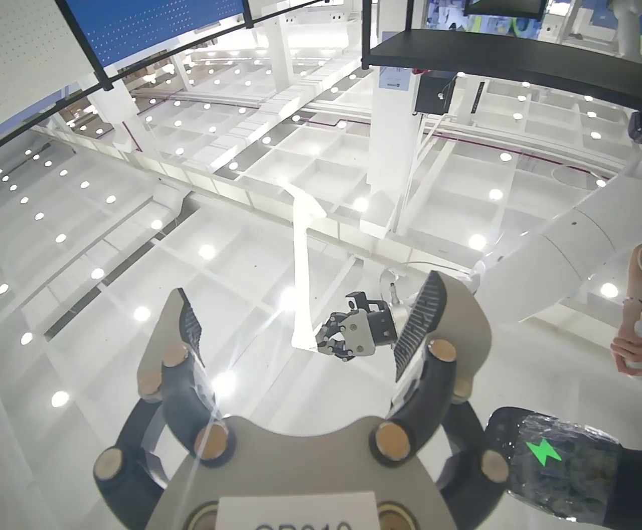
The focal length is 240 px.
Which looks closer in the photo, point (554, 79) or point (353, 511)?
point (353, 511)

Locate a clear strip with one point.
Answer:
[302, 251]

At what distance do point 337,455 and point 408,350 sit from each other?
0.165ft

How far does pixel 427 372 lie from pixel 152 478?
3.23 inches

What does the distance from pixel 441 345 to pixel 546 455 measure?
520 millimetres

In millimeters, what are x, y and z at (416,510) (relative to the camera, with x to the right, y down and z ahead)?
(21, 51, 47)

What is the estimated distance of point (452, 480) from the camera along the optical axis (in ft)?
0.214

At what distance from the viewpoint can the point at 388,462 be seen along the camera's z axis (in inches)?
2.05

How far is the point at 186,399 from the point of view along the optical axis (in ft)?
0.223

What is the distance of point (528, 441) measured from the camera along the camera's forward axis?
380mm

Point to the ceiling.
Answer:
[151, 226]

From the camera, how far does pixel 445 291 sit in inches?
3.48

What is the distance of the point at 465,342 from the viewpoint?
0.079 meters

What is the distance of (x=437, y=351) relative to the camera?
0.074 meters

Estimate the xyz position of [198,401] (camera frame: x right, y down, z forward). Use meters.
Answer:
(-0.033, 0.039, 0.068)

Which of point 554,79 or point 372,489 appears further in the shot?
point 554,79

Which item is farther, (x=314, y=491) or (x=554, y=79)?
(x=554, y=79)

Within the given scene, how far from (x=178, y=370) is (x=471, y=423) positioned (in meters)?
0.094

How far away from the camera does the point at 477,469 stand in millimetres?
63
